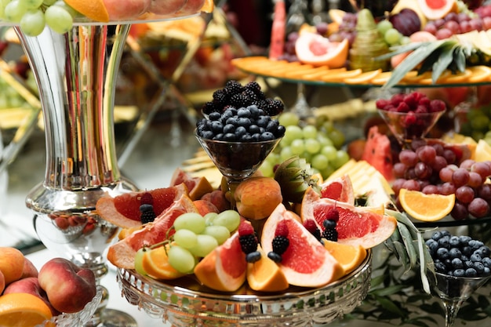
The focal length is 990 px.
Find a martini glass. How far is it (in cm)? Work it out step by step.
Position in the image: (237, 158)
Endpoints: (211, 158), (274, 149)
Apparent size = √((274 − 211)² + (158 − 149)²) = 64 px
True size ≈ 7.0 cm
Distance = focal length × true size ÷ apparent size = 990 × 7.0 ÷ 64 = 108.3 cm
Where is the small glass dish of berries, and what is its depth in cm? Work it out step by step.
Position in the image: (410, 114)
Endpoints: (380, 115), (444, 112)
Apparent size = √((444 − 380)² + (115 − 112)²) = 64 px
True size ≈ 10.0 cm
Distance = focal length × true size ÷ apparent size = 990 × 10.0 ÷ 64 = 154.7 cm
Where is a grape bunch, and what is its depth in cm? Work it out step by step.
Position in the image: (195, 238)
Endpoints: (137, 270), (238, 214)
Apparent size = √((238 − 137)² + (270 − 214)²) = 115 px
True size ≈ 11.9 cm
Distance = focal length × true size ÷ apparent size = 990 × 11.9 ÷ 115 = 102.4 cm
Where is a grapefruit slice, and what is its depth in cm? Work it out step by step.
Position in the image: (350, 220)
Endpoints: (302, 203), (390, 234)
Apparent size = √((390 − 302)² + (234 − 203)²) = 93 px
True size ≈ 10.6 cm
Distance = focal length × true size ÷ apparent size = 990 × 10.6 ÷ 93 = 112.8 cm
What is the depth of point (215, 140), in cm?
106.9
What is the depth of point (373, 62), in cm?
166.3
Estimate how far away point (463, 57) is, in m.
1.539
